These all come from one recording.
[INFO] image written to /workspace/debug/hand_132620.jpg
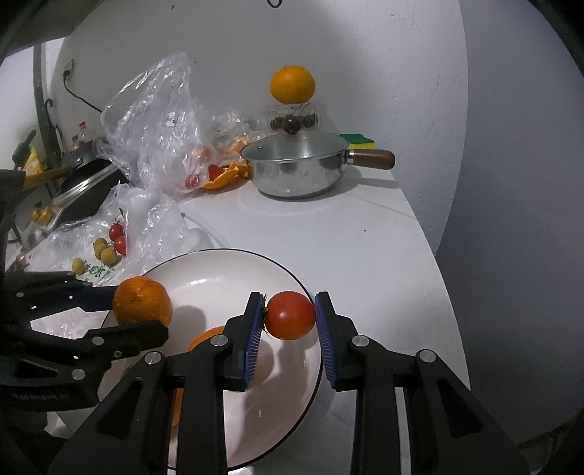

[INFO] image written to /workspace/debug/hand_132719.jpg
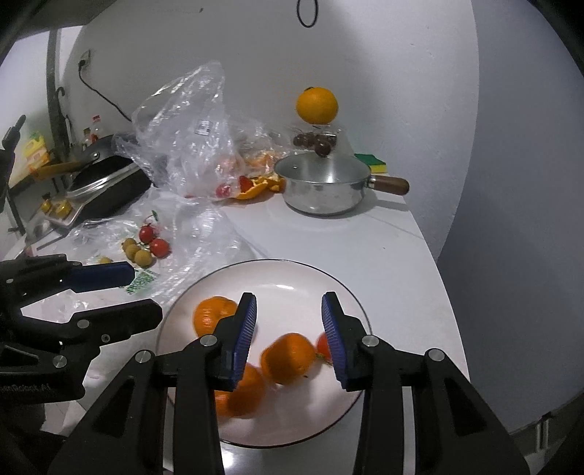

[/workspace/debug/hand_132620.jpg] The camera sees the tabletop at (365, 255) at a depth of 8.4in.
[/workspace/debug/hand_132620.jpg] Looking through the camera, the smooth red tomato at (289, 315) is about 4.2in away.
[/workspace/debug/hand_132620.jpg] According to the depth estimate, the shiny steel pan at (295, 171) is 11.0in from the camera.
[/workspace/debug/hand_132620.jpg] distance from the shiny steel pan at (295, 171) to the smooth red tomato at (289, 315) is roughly 8.3in
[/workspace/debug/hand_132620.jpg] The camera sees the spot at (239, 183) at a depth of 15.4in.
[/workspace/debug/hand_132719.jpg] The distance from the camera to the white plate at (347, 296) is 7.5in.
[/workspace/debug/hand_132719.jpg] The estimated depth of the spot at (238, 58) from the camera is 18.5in.
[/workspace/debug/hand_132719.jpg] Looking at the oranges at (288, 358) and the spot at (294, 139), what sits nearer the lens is the oranges at (288, 358).
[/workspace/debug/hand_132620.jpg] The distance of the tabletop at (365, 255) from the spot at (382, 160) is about 6.1in.
